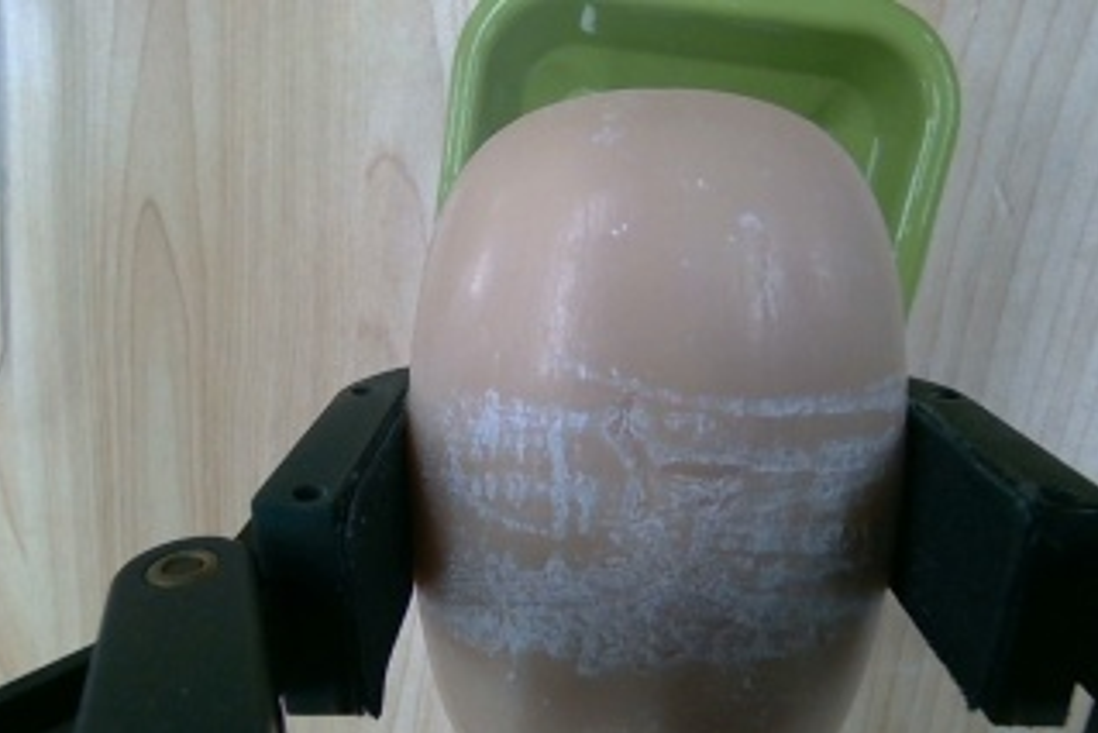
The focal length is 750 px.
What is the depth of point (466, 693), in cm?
7.6
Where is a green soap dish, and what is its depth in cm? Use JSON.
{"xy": [845, 60], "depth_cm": 13.6}
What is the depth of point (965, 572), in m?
0.072
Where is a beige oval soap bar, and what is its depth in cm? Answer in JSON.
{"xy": [662, 383], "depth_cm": 6.5}
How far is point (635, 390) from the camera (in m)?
0.065
